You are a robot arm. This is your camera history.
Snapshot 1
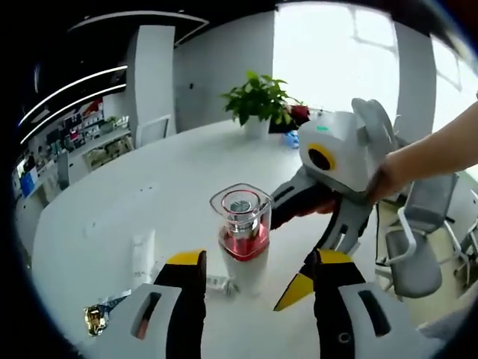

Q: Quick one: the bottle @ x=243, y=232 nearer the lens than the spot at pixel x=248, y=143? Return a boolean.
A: true
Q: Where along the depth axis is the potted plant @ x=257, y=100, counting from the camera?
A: 0.693 meters
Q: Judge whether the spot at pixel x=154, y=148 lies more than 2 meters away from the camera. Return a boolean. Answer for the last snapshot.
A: false
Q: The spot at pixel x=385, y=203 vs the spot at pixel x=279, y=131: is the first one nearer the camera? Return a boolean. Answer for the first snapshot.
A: false
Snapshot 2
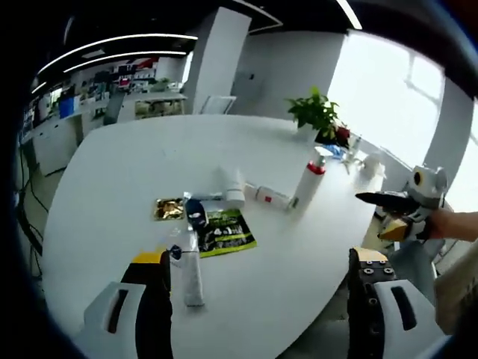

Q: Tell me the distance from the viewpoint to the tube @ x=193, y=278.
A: 0.172 meters
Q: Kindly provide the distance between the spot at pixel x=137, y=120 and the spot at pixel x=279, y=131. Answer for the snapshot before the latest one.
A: 2.210 meters
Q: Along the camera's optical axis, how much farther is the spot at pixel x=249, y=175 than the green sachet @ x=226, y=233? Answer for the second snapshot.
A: 0.195 meters
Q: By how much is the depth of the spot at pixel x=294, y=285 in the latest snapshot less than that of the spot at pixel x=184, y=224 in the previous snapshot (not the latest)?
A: 0.079 meters
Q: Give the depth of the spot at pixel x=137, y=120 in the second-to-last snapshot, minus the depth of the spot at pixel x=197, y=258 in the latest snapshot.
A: 1.581 meters
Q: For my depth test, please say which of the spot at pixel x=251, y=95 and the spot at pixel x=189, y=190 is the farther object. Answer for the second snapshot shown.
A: the spot at pixel x=251, y=95
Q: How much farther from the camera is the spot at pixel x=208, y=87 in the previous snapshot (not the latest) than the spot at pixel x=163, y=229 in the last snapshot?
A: 2.036 meters
